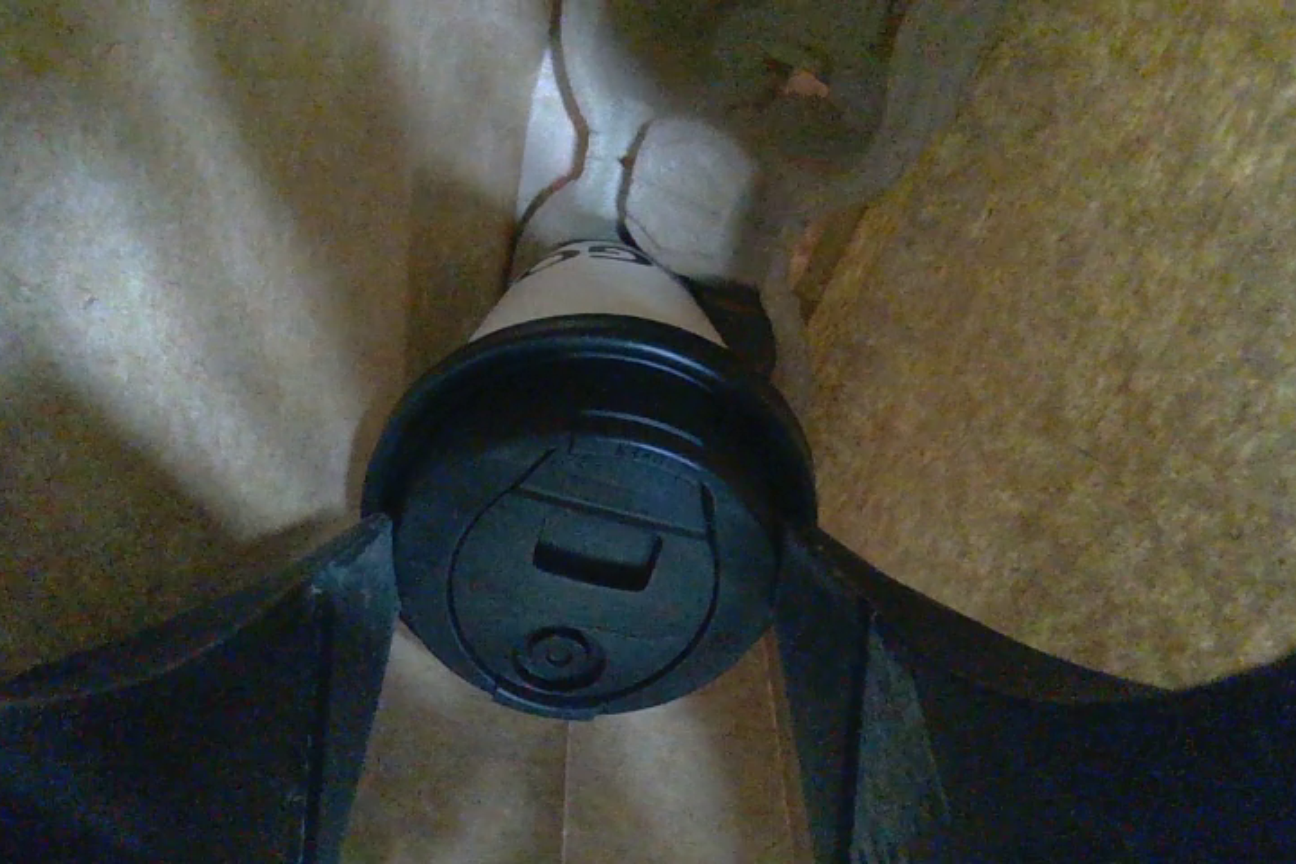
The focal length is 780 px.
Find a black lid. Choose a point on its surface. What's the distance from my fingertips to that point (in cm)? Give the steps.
Where the fingertips would meet: pixel (584, 532), depth: about 14.9 cm
Black lid: pixel (589, 485), depth: about 12.7 cm
Ahead = object depth - fingertip depth = 12.7 - 14.9 = -2.2 cm
Right of the fingertips: about 0.2 cm
Down from the fingertips: about -1.0 cm
Total distance = sqrt(ahead^2 + right^2 + down^2) = sqrt((-2.2)^2 + 0.2^2 + (-1.0)^2) = 2.4 cm
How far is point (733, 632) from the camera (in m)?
0.14
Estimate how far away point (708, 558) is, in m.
0.13
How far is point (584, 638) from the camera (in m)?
0.15
